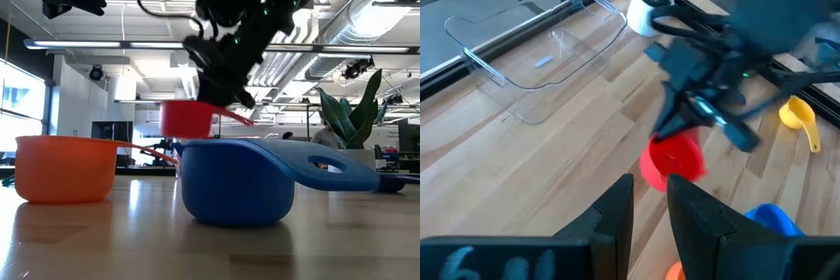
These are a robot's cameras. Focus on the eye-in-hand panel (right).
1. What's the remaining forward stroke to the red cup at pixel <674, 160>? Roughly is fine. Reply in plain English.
Counting only the direction the gripper points, the red cup at pixel <674, 160> is ahead of the jaw tips by 20 centimetres.
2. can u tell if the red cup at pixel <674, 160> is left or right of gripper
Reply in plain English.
The side of the gripper that the red cup at pixel <674, 160> is on is the right.
